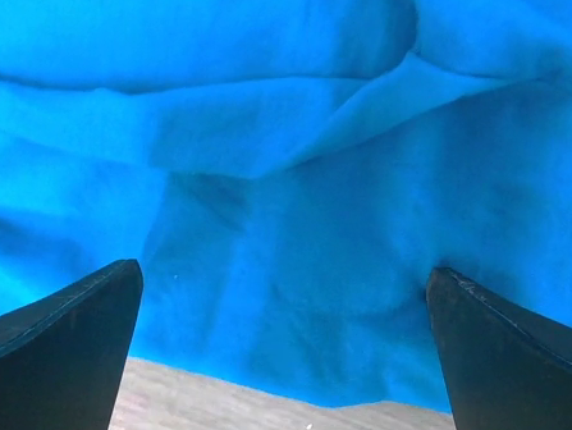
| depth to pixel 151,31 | 15.2cm |
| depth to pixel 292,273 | 15.3cm |
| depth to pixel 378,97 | 13.2cm |
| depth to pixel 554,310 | 14.2cm |
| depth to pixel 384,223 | 14.4cm |
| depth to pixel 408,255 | 14.5cm |
